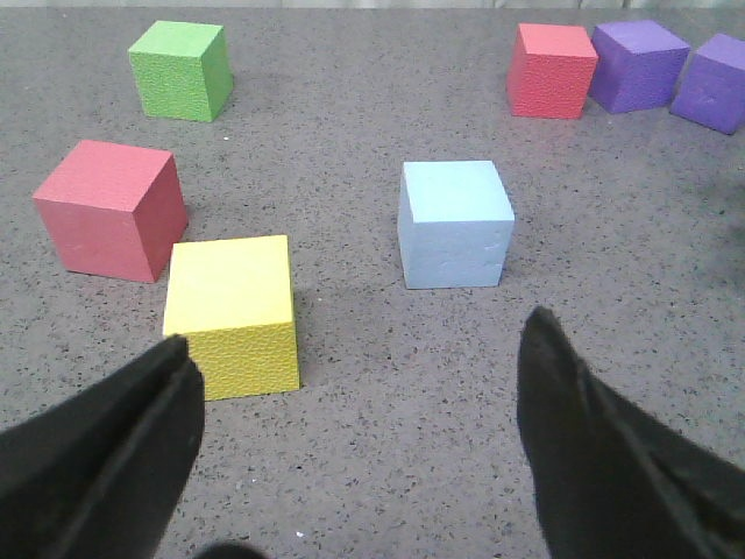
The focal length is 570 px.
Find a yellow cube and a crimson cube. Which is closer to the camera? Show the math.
Yellow cube: at (228, 302), depth: about 27.9 cm
Crimson cube: at (554, 57), depth: about 48.4 cm
Comparison: 27.9 < 48.4
Closer: yellow cube
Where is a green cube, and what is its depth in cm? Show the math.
Pixel: (179, 58)
Endpoints: (133, 71), (229, 71)
Size in the image = 229 - 133 = 96 px
Real size: about 8.3 cm
Distance from the camera = focal length * real size / size in the image = 570 * 8.3 / 96 = 49.3 cm
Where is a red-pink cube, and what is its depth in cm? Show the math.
Pixel: (112, 210)
Endpoints: (33, 199), (187, 221)
Size in the image = sqrt((187 - 33)^2 + (221 - 199)^2) = 156 px
Real size: about 9.3 cm
Distance from the camera = focal length * real size / size in the image = 570 * 9.3 / 156 = 34.0 cm
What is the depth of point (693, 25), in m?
0.692
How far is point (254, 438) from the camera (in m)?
0.293
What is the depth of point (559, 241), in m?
0.407
